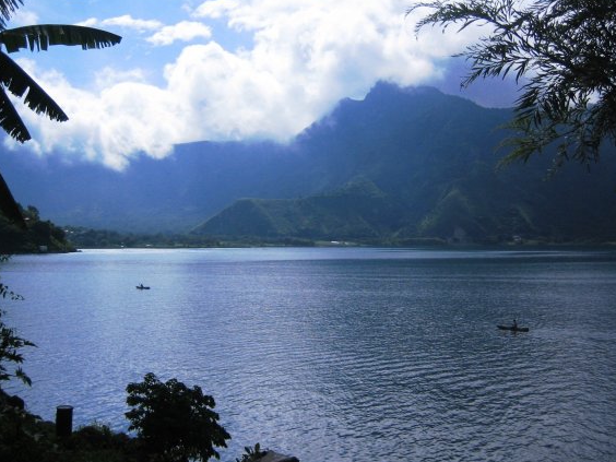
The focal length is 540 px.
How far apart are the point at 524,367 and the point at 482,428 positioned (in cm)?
1582

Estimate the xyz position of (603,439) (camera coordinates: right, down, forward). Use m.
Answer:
(13.77, 9.72, 25.11)

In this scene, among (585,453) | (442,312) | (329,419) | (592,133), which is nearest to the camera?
(592,133)

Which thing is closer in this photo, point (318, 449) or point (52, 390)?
point (318, 449)

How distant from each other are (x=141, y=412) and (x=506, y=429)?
18557 millimetres

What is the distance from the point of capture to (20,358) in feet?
38.9

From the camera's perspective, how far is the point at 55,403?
1183 inches

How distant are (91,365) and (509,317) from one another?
160 feet

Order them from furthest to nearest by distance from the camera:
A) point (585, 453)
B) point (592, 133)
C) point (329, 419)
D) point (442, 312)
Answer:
point (442, 312) → point (329, 419) → point (585, 453) → point (592, 133)

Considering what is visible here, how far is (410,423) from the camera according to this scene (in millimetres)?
27417

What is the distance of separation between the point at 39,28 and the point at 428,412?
25.2 meters

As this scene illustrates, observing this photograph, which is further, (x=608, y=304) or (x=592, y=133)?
(x=608, y=304)

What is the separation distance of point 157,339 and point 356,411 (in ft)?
95.6

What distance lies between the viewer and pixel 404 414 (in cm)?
2876

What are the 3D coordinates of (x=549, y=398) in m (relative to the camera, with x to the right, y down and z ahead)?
(14.33, 9.90, 31.91)

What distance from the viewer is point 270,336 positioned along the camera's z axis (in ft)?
176

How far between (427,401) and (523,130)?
22.9 metres

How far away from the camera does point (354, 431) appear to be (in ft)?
86.1

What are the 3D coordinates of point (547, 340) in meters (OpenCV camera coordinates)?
(22.78, 10.37, 51.15)

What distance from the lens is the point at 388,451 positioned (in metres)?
23.8

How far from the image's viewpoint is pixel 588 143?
37.0ft

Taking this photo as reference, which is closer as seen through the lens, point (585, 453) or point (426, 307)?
point (585, 453)

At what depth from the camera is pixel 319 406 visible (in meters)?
30.3
